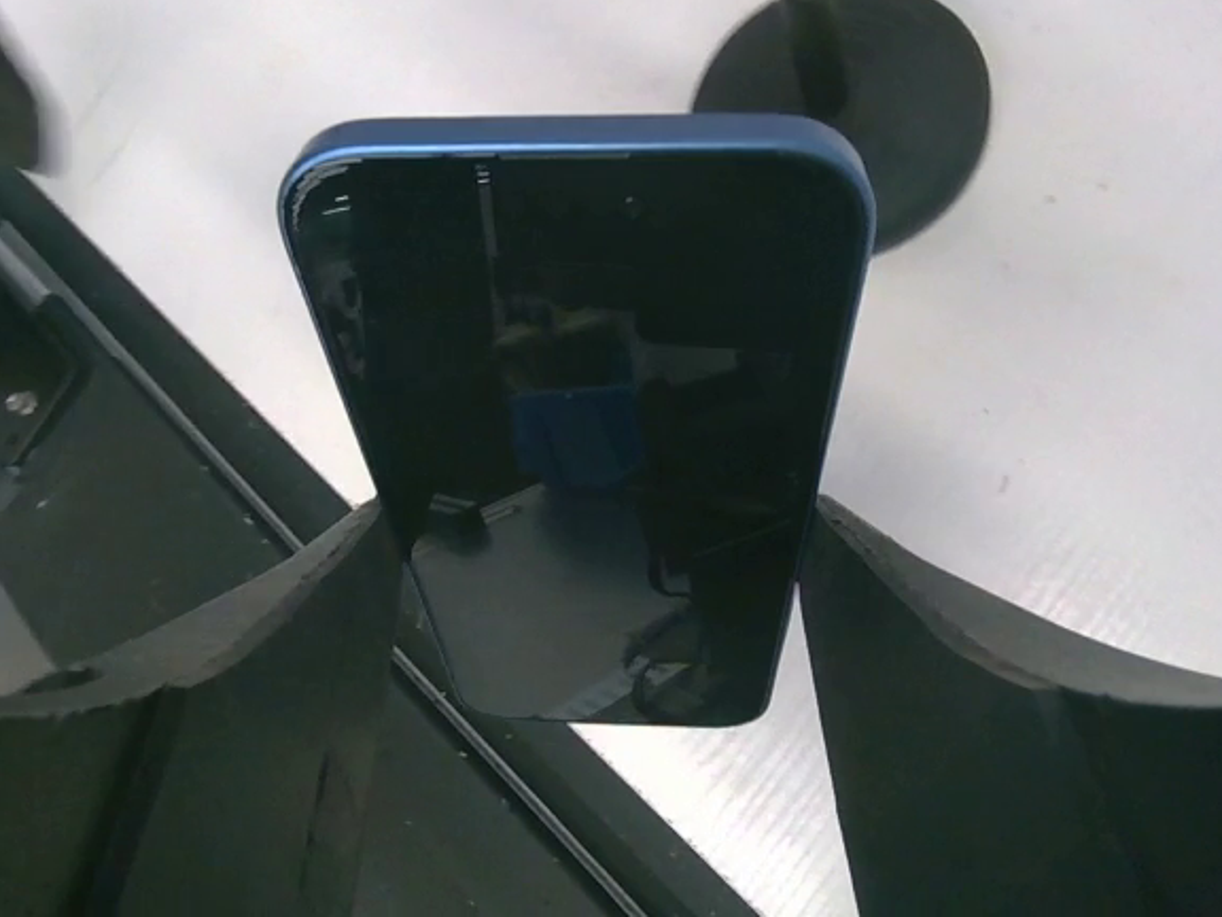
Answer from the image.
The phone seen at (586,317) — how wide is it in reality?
7.0 centimeters

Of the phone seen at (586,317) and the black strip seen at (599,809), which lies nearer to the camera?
the phone

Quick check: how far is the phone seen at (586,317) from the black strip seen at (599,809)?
25.6 centimeters

